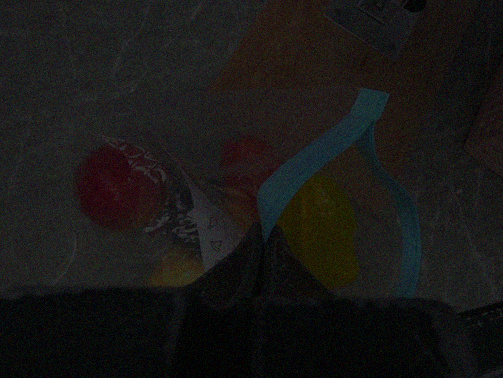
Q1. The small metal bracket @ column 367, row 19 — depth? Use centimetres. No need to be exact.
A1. 38

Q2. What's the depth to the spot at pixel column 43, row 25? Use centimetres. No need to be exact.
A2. 35

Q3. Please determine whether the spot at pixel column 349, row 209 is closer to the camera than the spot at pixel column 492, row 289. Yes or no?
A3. yes

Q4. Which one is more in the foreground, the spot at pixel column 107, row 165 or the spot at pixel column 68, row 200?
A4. spot at pixel column 107, row 165

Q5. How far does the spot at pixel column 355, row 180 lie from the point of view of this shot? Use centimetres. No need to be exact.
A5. 35

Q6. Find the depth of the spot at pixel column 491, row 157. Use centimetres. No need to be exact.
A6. 37

